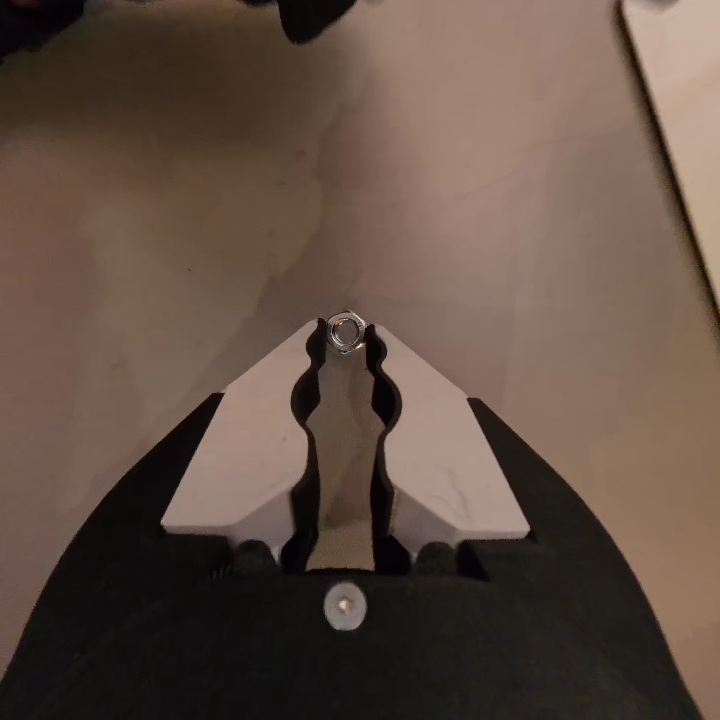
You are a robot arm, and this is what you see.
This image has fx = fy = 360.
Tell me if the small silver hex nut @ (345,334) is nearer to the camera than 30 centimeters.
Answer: Yep.
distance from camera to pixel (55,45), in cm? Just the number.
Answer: 17.3
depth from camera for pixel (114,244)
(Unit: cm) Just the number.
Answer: 17.4
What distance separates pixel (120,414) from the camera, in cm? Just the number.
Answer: 17.5
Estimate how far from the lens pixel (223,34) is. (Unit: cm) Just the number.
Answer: 16.9
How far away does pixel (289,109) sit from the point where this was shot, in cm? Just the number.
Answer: 16.9
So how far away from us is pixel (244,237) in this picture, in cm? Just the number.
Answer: 17.1
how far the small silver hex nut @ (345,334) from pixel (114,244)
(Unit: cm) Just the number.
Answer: 12.8
